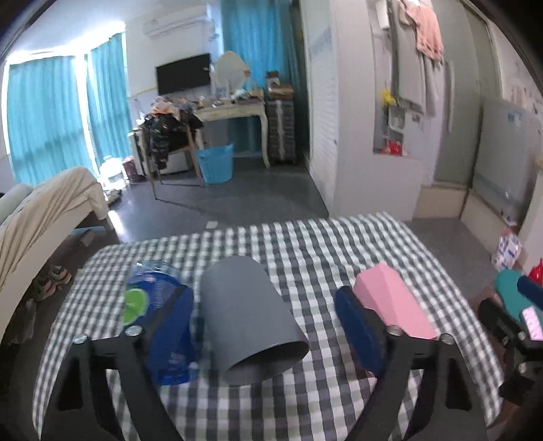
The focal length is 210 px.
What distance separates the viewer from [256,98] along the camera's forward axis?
1795mm

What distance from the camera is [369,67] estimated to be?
67.1cm

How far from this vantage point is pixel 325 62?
88.0 cm

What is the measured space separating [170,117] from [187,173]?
0.96 m

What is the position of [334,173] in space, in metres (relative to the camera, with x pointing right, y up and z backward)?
(0.382, 0.319, -1.052)

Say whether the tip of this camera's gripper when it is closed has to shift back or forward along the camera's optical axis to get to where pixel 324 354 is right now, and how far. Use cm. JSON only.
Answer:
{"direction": "forward", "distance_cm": 3.1}

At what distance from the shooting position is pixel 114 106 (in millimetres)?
2068

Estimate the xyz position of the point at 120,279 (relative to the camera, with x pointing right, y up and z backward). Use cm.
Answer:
(-20.8, -6.8, -24.8)

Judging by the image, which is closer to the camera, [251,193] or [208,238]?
[208,238]

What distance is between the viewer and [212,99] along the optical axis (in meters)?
1.91

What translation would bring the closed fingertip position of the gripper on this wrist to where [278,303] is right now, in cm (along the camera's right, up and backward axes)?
(1.1, -1.7, -1.6)

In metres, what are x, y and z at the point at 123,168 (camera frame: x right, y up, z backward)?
(-1.811, 0.826, -2.168)

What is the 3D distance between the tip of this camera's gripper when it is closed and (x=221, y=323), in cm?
4.0

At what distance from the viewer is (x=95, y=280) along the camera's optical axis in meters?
0.24

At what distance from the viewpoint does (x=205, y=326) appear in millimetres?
194

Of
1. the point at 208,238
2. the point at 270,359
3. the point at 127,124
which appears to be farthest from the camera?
the point at 127,124

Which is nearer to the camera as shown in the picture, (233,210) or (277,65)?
(233,210)

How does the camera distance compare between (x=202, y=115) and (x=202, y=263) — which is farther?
(x=202, y=115)

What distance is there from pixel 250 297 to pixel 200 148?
222.4 cm

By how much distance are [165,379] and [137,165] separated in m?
2.71

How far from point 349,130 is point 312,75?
859mm

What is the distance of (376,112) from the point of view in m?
0.81

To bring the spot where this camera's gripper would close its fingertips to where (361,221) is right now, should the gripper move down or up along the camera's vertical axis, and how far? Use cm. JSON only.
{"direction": "up", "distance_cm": 5.2}

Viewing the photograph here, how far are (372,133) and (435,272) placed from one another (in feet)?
3.00

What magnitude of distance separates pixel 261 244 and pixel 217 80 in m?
2.38

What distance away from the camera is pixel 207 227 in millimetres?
1285

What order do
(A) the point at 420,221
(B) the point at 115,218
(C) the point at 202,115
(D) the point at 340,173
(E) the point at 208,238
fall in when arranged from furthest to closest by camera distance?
(C) the point at 202,115, (B) the point at 115,218, (A) the point at 420,221, (D) the point at 340,173, (E) the point at 208,238
